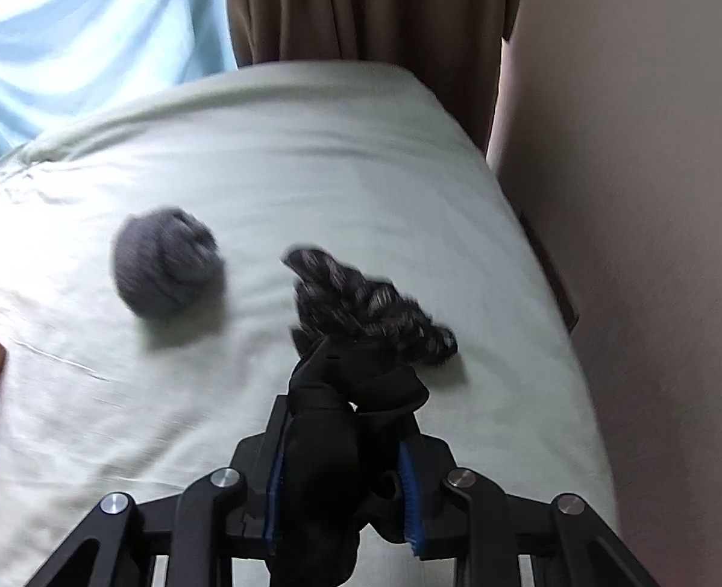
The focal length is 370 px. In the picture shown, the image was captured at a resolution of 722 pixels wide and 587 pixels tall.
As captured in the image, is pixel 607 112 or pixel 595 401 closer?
pixel 607 112

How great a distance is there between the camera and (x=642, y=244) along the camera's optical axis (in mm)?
332

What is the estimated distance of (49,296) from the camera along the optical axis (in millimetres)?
282

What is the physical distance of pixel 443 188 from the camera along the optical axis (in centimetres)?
36.4

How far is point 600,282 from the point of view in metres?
0.420

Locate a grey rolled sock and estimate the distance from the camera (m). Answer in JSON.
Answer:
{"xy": [166, 265], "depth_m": 0.228}

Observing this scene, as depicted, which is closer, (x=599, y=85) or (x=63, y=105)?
(x=599, y=85)

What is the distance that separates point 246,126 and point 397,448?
1.613ft

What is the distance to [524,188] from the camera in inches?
24.19

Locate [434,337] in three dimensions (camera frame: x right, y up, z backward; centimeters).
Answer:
(4.4, -2.6, -21.7)

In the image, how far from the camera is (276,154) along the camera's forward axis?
1.350 ft

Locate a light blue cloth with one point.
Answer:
(67,43)

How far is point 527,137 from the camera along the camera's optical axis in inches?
22.55

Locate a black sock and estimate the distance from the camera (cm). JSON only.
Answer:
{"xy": [332, 445], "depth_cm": 9.1}

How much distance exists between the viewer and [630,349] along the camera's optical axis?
35.7 centimetres

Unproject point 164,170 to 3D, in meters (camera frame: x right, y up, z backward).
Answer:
(-0.248, 0.162, -0.410)

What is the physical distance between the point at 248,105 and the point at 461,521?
1.879 feet

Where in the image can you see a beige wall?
[669, 204]

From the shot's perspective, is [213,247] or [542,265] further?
[542,265]

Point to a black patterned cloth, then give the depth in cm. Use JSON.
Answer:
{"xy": [368, 305], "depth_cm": 22.3}

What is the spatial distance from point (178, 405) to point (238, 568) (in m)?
0.114

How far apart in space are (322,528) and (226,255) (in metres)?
0.267
